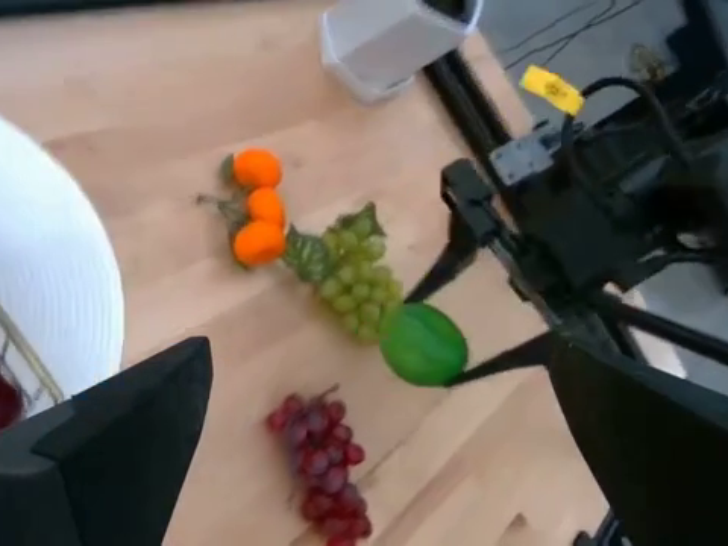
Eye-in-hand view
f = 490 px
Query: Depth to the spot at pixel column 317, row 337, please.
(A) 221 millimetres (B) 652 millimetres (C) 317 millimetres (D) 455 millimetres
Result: D
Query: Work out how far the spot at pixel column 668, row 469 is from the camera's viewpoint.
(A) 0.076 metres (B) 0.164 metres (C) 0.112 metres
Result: A
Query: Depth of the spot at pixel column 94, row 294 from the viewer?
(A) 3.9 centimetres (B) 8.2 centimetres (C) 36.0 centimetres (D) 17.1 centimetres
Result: C
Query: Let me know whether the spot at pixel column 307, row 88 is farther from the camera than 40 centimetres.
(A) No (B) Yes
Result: B
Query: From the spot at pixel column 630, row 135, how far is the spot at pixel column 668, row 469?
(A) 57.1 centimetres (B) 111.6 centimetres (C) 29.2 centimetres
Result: A
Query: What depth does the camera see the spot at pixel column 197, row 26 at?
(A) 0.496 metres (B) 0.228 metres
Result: A
